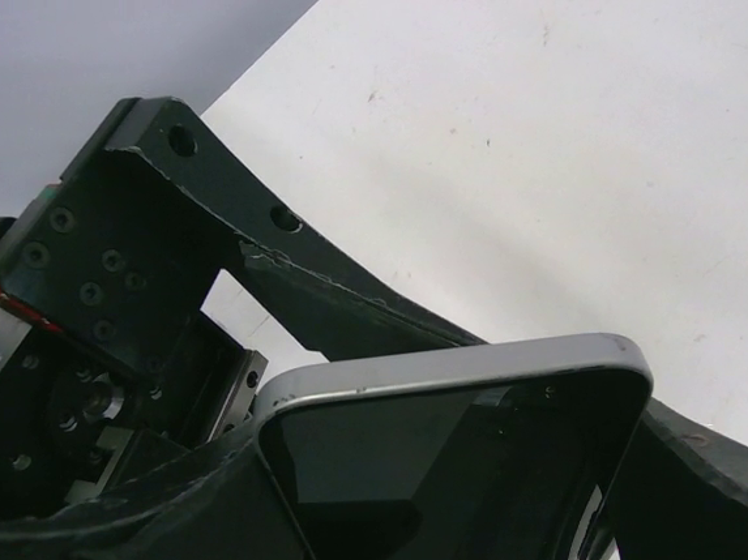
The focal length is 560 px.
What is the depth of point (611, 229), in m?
0.403
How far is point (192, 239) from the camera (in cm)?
15.6
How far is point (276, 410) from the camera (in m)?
0.092
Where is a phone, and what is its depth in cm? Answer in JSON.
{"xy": [441, 451], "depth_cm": 10.2}
